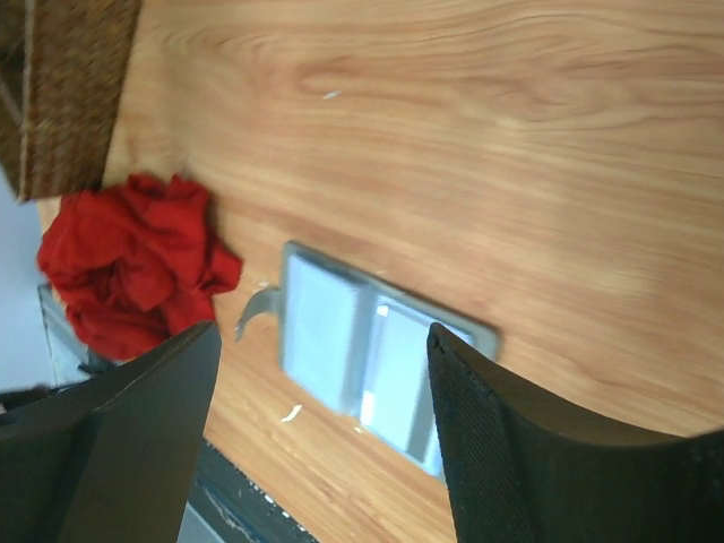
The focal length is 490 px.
Query: Depth to pixel column 571, row 498, please. No need to be exact. Answer in a sentence.
Result: Pixel column 571, row 498 has a depth from the camera of 57 millimeters.
Query: Give me the range from the camera to pixel column 27, row 291. No need to be exact. Answer in a sentence.
Result: Seen from the camera, pixel column 27, row 291 lies at a depth of 760 millimeters.
Query: More than 1000 millimeters between the camera and pixel column 98, row 341?
Result: No.
Query: In three-dimensional space, how far apart are pixel column 444, row 415 and pixel column 98, row 341? No need to be exact. Answer in a sentence.
Result: A straight line from pixel column 444, row 415 to pixel column 98, row 341 would be 465 millimeters long.
Query: distance camera pixel column 444, row 415
No need to be exact. Tell me briefly.
Result: Pixel column 444, row 415 sits 121 millimeters from the camera.
Query: Estimate depth: pixel column 187, row 183. No need to be exact. Answer in a sentence.
Result: Pixel column 187, row 183 lies at roughly 383 millimeters from the camera.
Query: Judging from the image, how far is pixel column 187, row 183 from pixel column 27, row 291? No need to be exact. Answer in a sentence.
Result: The actual distance between pixel column 187, row 183 and pixel column 27, row 291 is close to 563 millimeters.
